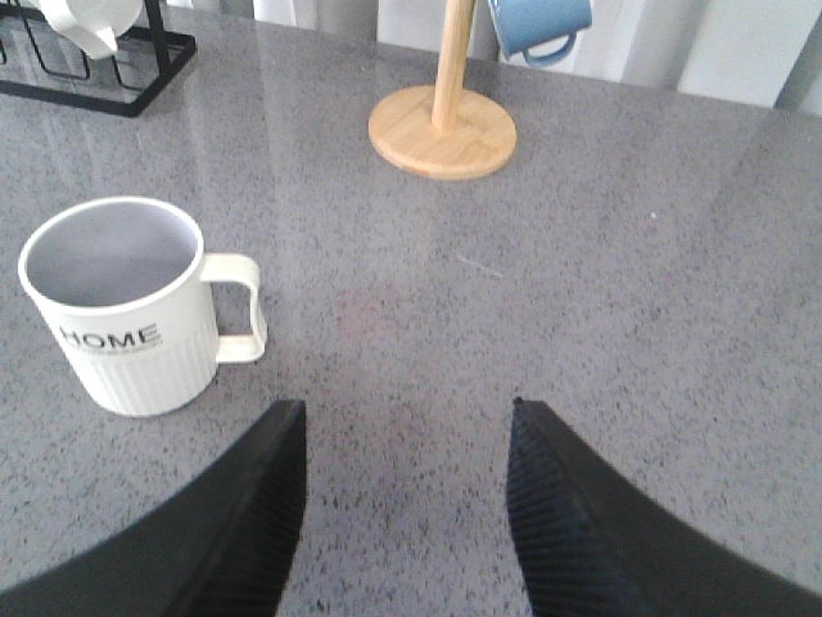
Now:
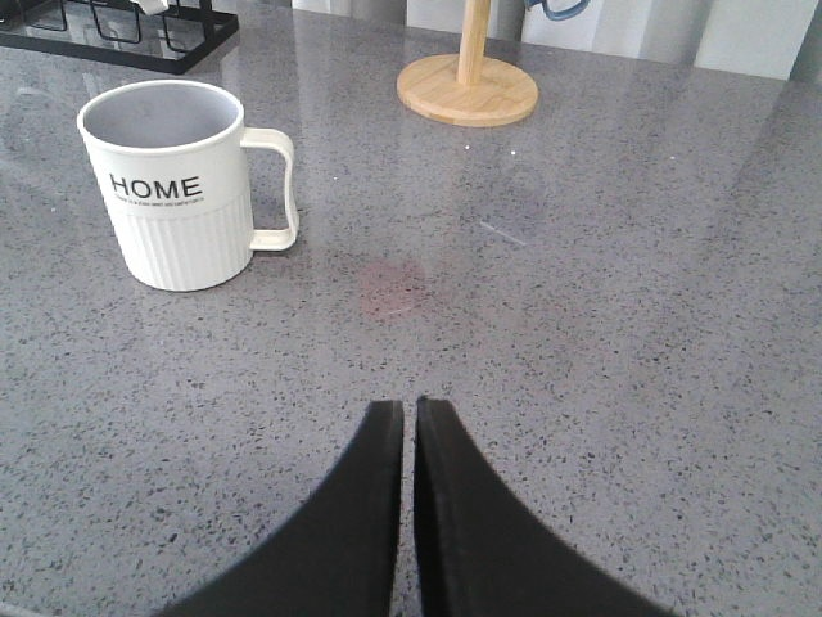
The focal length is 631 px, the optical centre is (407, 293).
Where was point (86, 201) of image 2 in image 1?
hidden
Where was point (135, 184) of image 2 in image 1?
[87, 337]
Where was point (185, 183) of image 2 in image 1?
[142, 332]
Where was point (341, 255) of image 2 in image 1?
[312, 357]
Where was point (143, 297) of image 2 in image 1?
[104, 424]
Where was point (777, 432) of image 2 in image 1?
hidden
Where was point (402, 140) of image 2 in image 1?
[375, 200]
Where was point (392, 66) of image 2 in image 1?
[363, 98]
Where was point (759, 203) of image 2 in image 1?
[740, 273]
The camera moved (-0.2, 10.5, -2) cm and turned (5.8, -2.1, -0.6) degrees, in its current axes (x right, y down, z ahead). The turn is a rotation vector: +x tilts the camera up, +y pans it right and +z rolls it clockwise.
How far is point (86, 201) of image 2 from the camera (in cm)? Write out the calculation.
Match in image 1: hidden, so can't triangulate
Depth by eye ≈ 43.4 cm
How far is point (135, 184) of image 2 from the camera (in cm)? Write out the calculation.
Match in image 1: (87, 337)
Lens distortion: small
Without the rotation = (87, 337) rotated by (-5.8, 2.1, 0.6) degrees = (111, 397)
Parallax in y = 397 − 184 = 213 px
Pixels from centre = 397 − 293 = 104 px
Depth = (focal length × move down − pixels from centre × move ahead) / parallax = (631 × 10.5 − 104 × (-2)) / 213 = (6625.5 − (-208)) / 213 = 6833.5 / 213 = 32.1 cm
